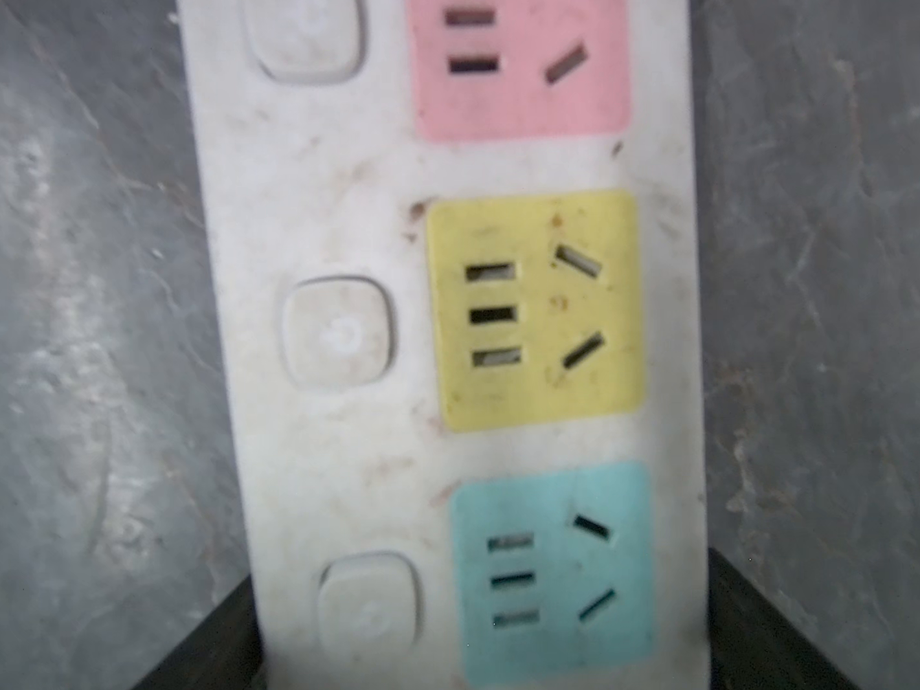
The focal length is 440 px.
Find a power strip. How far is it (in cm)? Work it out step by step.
Location: (443, 92)
Edge pixels: (221, 333), (697, 315)
Span in pixels = √((697 - 221)² + (333 - 315)²) = 476 px
Real span ≈ 7.5 cm
Distance from the camera = focal length · real span / span in pixels = 440 · 7.5 / 476 = 6.9 cm
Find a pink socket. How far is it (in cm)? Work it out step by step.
Location: (516, 6)
Edge pixels: (411, 40), (627, 29)
Span in pixels = √((627 - 411)² + (40 - 29)²) = 216 px
Real span ≈ 3.4 cm
Distance from the camera = focal length · real span / span in pixels = 440 · 3.4 / 216 = 6.9 cm
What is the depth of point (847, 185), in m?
0.116
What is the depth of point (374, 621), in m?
0.070
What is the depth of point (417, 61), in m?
0.065
